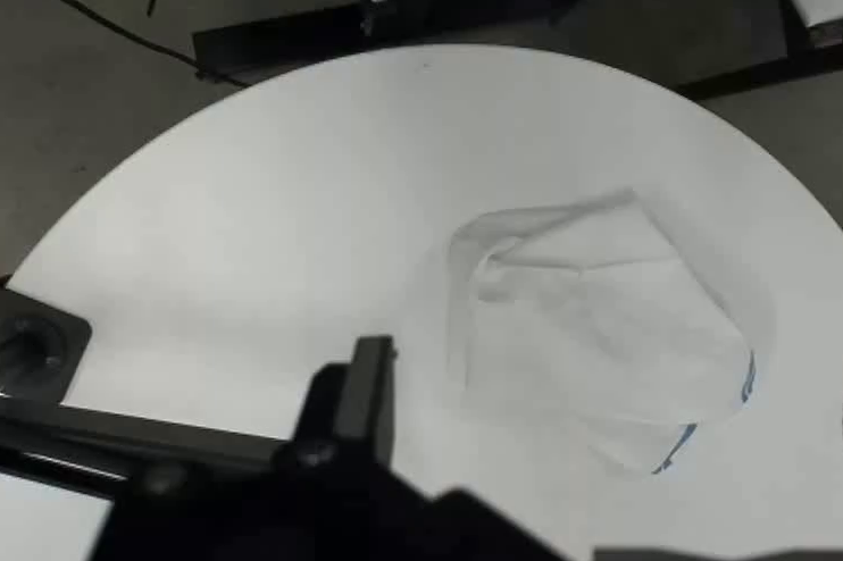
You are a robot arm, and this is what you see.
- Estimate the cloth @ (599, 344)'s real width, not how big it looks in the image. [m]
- 0.217 metres
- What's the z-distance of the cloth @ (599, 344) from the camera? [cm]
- 67.4 centimetres
